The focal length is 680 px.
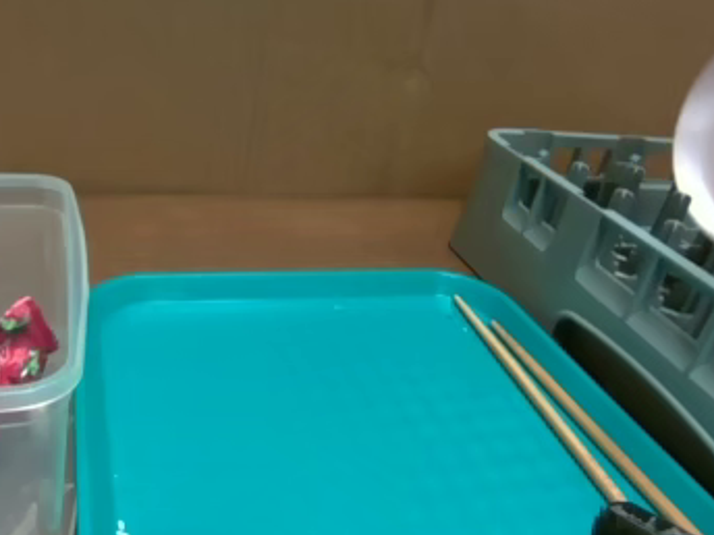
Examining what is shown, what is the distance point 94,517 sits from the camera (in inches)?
10.57

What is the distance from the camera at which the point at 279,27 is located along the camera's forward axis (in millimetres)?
567

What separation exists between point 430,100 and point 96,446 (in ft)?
1.503

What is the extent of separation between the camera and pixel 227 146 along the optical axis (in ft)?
1.975

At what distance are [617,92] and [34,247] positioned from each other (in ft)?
1.946

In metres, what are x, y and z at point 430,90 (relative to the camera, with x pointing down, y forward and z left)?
(-0.164, 0.643, -0.066)

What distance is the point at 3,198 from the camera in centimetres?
32.4

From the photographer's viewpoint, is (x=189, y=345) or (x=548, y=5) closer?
(x=189, y=345)

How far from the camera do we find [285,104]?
60.1 centimetres

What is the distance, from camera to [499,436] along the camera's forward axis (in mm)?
383

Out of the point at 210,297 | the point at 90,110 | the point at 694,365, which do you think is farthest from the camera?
the point at 90,110

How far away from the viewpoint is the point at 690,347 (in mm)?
390

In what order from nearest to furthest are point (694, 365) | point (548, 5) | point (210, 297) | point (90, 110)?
point (694, 365)
point (210, 297)
point (90, 110)
point (548, 5)

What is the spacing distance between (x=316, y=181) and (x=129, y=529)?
423 mm

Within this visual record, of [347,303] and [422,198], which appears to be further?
[422,198]

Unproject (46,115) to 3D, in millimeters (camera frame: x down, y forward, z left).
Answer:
(-127, 536, 258)

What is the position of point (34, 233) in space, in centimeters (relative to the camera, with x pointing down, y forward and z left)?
(-1.8, 33.6, 16.9)

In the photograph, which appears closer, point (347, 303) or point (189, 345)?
point (189, 345)

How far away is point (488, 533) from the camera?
1.046 ft

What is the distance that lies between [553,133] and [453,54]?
0.117 m

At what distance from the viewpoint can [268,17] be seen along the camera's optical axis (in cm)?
56.0

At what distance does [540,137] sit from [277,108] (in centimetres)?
22.6

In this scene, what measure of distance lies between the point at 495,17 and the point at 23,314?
50.4 centimetres
